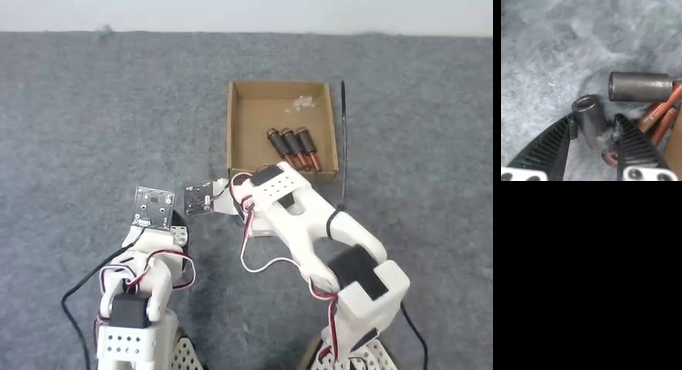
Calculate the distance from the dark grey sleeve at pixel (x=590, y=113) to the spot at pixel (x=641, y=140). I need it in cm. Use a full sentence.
The vector from the dark grey sleeve at pixel (x=590, y=113) to the spot at pixel (x=641, y=140) has a length of 4 centimetres.
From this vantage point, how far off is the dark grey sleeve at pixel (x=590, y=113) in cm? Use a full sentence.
Along the camera's viewing axis, the dark grey sleeve at pixel (x=590, y=113) is 11 centimetres out.
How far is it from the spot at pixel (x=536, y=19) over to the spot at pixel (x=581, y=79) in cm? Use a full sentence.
Between the spot at pixel (x=536, y=19) and the spot at pixel (x=581, y=79), the distance is 4 centimetres.
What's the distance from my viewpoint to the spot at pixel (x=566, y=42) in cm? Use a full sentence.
The depth of the spot at pixel (x=566, y=42) is 11 centimetres.
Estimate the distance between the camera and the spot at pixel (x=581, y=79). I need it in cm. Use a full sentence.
Relative to the camera, the spot at pixel (x=581, y=79) sits at a depth of 12 centimetres.
